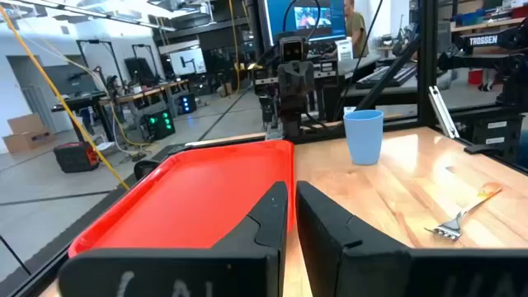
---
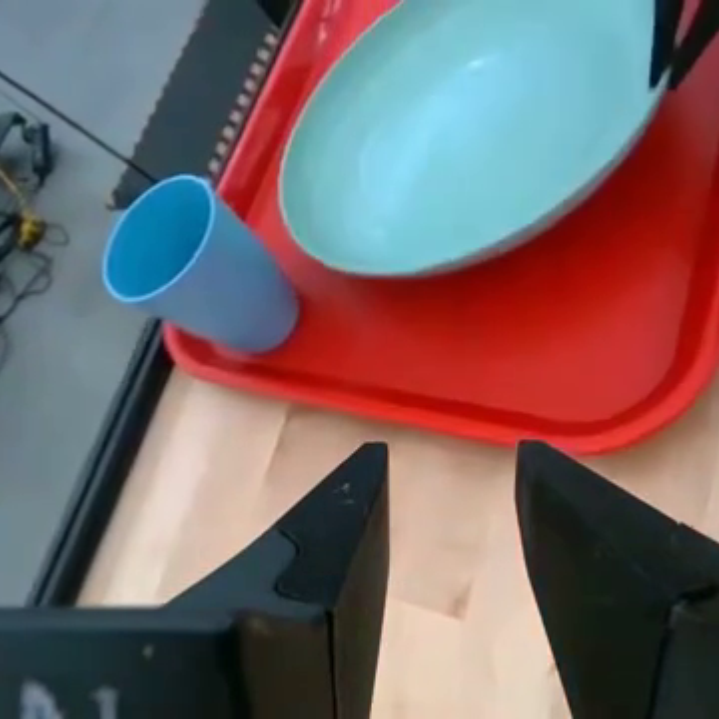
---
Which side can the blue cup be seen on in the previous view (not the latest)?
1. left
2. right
2

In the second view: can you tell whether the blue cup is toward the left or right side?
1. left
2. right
1

